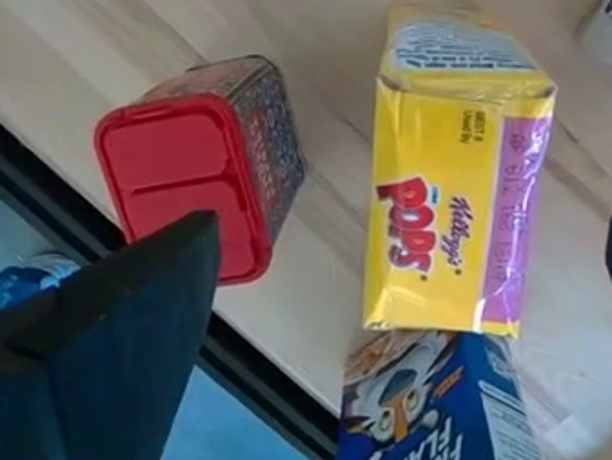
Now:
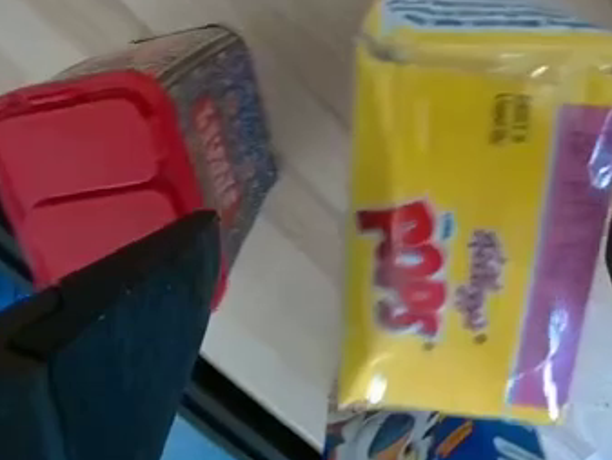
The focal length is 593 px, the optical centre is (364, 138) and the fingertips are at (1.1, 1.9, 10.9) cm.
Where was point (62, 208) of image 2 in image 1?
[153, 195]
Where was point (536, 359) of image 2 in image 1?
[496, 285]
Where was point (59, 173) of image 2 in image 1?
[152, 168]
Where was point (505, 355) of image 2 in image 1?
[475, 283]
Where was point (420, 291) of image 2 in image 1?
[418, 239]
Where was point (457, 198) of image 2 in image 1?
[441, 176]
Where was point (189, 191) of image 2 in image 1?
[247, 184]
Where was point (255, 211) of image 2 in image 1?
[288, 204]
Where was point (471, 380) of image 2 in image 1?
[453, 301]
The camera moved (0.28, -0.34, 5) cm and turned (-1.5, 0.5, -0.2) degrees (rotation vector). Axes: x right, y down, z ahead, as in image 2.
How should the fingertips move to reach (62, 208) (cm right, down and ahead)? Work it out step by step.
In image 1: (153, 195)
Lens distortion: small
Corrected for the turn = (153, 195) rotated by (1.5, -0.5, 0.2) degrees = (147, 179)
Shift in x = 147 - 62 = 85 px
Pixels from centre = 147 - 364 = -217 px
Depth = (focal length * move right - pixels from centre * move ahead) / shift = (593 * 0.28 - (-217) * 5) / 85 = (166.04 - (-1085)) / 85 = 1251.04 / 85 = 14.7 cm
Right of the camera = (x - centre x) * depth / focal length = (62 - 364) * 14.7 / 593 = -7.5 cm
Down from the camera = (y - centre y) * depth / focal length = (208 - 138) * 14.7 / 593 = 1.7 cm
From the fingertips = (right, down, depth) - fingertips = (-7.5, 1.7, 14.7) - (1.1, 1.9, 10.9) = (-8.6, -0.2, 3.8) cm
Would the fingertips close on that exact spot? no
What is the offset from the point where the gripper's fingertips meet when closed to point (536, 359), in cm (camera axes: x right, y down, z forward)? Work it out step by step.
In image 1: (496, 285)
Lens distortion: small
Corrected for the turn = (496, 285) rotated by (1.5, -0.5, 0.2) degrees = (489, 269)
Shift in y = 269 - 359 = -90 px
Pixels from centre = 269 - 138 = 131 px
Depth = (focal length * move down - pixels from centre * move ahead) / shift = (593 * (-0.34) - 131 * 5) / (-90) = (-201.62 - 655) / (-90) = -856.62 / (-90) = 9.5 cm
Right of the camera = (x - centre x) * depth / focal length = (536 - 364) * 9.5 / 593 = 2.8 cm
Down from the camera = (y - centre y) * depth / focal length = (359 - 138) * 9.5 / 593 = 3.5 cm
From the fingertips = (right, down, depth) - fingertips = (2.8, 3.5, 9.5) - (1.1, 1.9, 10.9) = (1.7, 1.6, -1.4) cm
Would the fingertips close on that exact spot? maybe
